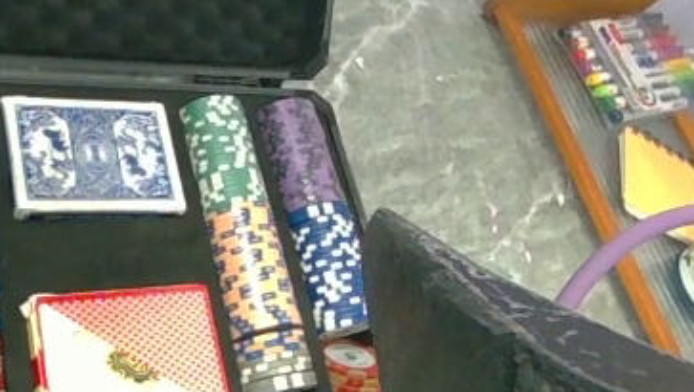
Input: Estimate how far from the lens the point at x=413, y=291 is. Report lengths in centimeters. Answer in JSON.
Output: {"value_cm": 12.2}
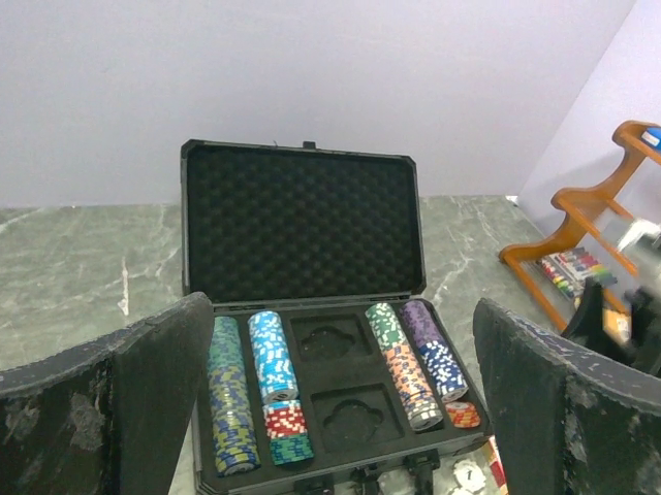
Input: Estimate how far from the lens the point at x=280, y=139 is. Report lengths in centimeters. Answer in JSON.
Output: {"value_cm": 75.0}
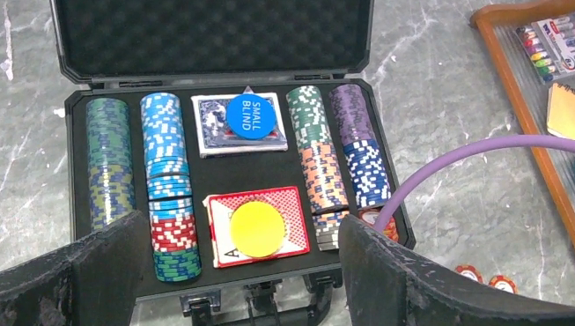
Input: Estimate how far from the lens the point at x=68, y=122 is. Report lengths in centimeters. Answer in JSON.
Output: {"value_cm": 34.5}
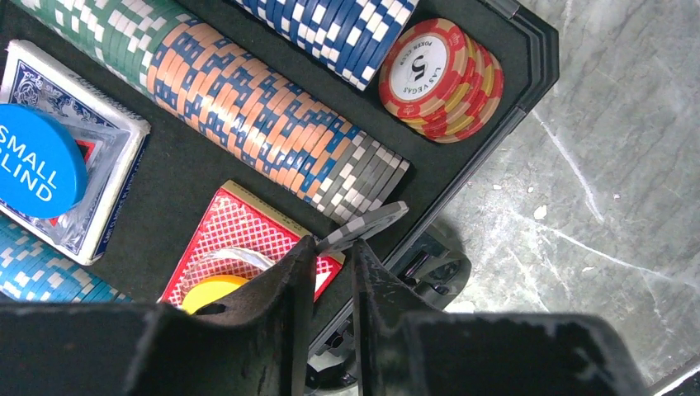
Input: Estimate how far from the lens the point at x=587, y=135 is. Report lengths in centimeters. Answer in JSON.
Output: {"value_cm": 17.9}
